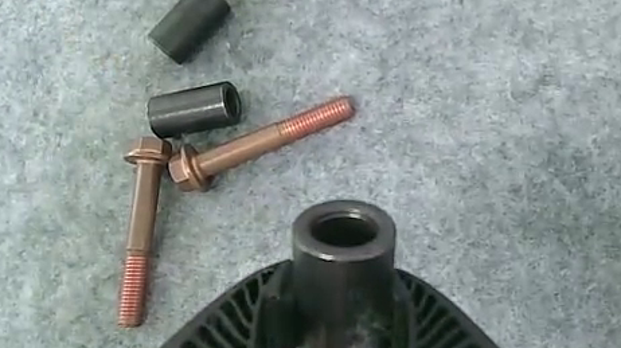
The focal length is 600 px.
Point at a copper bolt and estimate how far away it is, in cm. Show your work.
Position in the image: (194, 169)
Edges: (171, 174), (348, 119)
Span in the image = √((348 - 171)² + (174 - 119)²) = 185 px
True span ≈ 7.2 cm
Depth = focal length × true span / span in the image = 600 × 7.2 / 185 = 23.4 cm
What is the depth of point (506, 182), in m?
0.22
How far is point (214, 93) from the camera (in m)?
0.24
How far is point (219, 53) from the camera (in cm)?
26.6
